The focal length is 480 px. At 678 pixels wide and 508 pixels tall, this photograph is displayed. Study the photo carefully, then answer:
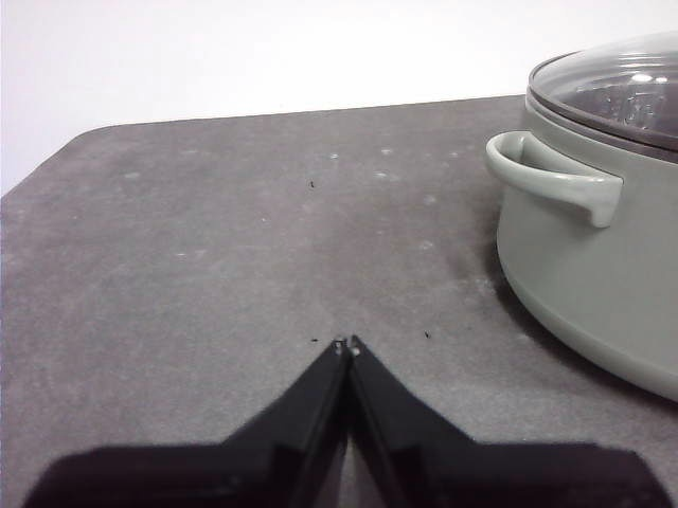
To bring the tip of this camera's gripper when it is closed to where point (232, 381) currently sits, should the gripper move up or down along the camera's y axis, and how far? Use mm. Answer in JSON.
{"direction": "down", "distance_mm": 49}

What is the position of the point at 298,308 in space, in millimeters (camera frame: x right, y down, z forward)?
(-35, 38, 340)

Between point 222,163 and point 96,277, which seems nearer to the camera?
point 96,277

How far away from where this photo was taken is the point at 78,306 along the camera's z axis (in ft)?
1.162

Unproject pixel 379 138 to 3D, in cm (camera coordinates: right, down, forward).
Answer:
(4.3, -15.2, 62.6)

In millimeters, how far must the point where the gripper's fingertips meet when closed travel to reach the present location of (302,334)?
188

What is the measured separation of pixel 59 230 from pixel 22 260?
0.174 ft

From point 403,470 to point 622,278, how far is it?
0.201m

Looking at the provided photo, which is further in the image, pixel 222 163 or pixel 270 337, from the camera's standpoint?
pixel 222 163

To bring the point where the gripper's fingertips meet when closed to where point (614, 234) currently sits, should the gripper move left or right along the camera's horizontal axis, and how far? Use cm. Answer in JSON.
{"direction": "right", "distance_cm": 12.2}

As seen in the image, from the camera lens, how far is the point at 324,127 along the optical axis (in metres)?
0.677

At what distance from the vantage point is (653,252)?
0.689 feet

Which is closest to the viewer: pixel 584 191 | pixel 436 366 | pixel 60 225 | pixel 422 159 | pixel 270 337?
pixel 584 191

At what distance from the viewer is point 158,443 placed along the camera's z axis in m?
0.251

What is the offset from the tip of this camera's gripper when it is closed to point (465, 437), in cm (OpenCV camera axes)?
(2.0, 0.4, -5.1)

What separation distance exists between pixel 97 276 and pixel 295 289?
16.3 cm

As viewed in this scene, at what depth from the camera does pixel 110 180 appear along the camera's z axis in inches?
21.71

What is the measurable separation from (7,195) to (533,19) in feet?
2.387

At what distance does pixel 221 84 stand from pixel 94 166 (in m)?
0.225

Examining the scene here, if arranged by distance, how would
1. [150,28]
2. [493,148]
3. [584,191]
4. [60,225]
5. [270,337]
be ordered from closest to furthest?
[584,191] → [493,148] → [270,337] → [60,225] → [150,28]

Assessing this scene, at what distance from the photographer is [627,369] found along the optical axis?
0.243 metres

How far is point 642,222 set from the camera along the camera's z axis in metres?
0.209

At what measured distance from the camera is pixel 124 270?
0.392 m

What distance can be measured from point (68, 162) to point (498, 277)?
21.57 inches

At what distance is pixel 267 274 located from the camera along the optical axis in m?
0.377

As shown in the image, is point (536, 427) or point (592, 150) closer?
point (592, 150)

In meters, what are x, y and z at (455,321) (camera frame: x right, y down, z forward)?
(0.072, 0.044, 0.320)
